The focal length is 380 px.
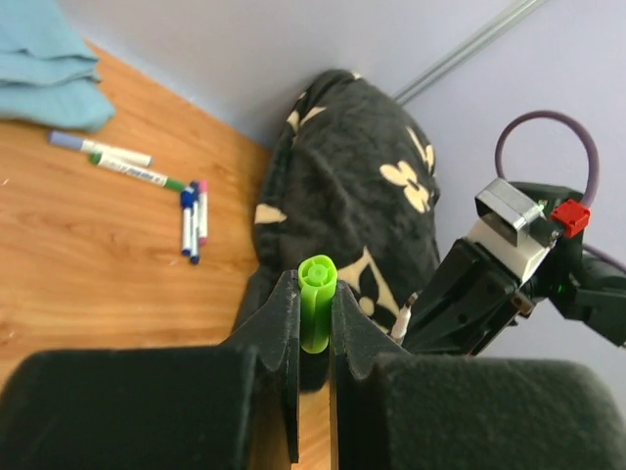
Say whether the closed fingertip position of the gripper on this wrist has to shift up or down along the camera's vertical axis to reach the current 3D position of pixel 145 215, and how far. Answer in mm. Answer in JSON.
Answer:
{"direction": "up", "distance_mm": 44}

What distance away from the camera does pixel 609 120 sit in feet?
2.45

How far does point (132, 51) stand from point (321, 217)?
391 mm

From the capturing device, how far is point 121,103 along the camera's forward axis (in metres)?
0.51

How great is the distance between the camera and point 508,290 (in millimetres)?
283

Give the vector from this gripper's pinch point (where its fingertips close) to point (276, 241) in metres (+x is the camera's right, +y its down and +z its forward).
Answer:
(-0.063, -0.014, 0.422)

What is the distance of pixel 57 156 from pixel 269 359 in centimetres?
40.3

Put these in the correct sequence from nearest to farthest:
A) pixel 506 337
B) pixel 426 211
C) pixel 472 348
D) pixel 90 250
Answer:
pixel 472 348, pixel 90 250, pixel 426 211, pixel 506 337

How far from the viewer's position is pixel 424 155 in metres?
0.79

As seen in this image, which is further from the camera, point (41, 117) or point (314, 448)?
point (314, 448)

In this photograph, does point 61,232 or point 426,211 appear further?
point 426,211

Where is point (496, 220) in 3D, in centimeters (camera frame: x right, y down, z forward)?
(13.6, -1.4, 29.2)

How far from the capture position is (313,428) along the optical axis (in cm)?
46.3

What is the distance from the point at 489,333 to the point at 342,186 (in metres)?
0.33

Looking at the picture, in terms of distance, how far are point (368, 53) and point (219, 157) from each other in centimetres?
39.7

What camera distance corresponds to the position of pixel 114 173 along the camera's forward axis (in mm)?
423

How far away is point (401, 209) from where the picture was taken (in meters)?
0.58

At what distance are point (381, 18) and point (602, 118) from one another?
1.585ft

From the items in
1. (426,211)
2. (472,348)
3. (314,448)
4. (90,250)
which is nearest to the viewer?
(472,348)

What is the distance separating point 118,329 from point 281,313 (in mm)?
278

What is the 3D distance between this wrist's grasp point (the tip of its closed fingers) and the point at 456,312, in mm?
193

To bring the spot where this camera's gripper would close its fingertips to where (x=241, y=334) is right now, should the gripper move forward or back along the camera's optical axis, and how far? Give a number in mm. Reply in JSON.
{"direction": "back", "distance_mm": 61}

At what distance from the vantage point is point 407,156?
67.7cm

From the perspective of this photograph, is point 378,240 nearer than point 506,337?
Yes

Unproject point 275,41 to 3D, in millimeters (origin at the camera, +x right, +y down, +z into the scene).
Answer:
(-78, -353, 681)

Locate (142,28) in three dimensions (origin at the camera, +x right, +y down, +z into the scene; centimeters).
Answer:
(-26.4, -31.3, 56.4)

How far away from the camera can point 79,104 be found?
1.302ft
